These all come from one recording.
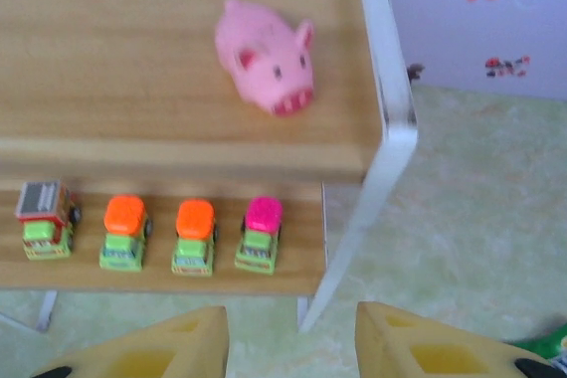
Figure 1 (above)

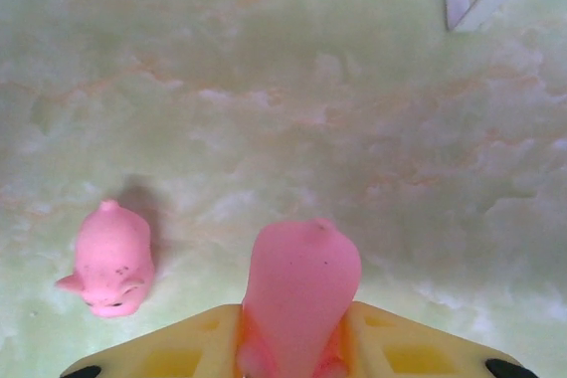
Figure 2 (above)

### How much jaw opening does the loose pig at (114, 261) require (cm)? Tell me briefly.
Something like 3.5 cm.

